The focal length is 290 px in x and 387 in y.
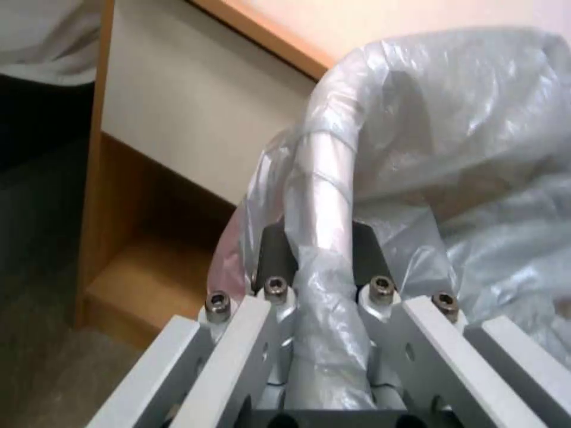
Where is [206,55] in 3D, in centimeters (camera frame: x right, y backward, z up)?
(-8.6, -31.2, 12.9)

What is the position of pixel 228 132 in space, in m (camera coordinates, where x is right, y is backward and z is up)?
(-0.067, -0.339, 0.072)

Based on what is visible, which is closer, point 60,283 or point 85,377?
point 85,377

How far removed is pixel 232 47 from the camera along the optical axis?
307 millimetres

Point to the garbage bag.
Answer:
(416,119)

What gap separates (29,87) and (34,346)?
29.5 centimetres

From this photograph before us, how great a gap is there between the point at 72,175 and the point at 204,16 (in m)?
0.407

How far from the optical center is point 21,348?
426 millimetres

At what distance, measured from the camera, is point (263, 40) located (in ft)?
0.954

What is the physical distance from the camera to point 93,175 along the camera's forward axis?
0.380 m

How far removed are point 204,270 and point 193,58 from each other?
356mm

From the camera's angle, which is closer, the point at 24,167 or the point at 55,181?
the point at 24,167

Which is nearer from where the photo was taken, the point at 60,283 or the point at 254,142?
the point at 254,142

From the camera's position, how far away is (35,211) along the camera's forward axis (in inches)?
18.87

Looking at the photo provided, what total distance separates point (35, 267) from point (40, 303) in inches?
2.45

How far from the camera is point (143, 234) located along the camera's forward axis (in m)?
0.582

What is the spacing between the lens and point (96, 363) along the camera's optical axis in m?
0.454

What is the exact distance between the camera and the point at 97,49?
406 millimetres
